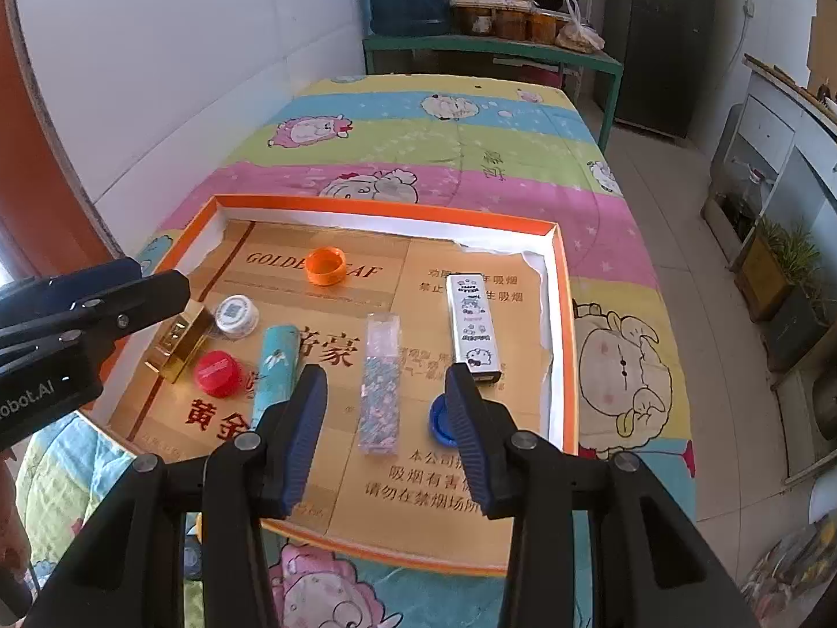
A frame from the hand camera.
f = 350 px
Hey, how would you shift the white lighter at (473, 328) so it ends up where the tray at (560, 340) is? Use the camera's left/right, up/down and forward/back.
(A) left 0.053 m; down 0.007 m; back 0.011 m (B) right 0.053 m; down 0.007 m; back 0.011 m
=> B
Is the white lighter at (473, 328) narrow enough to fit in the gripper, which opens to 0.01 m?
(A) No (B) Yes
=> A
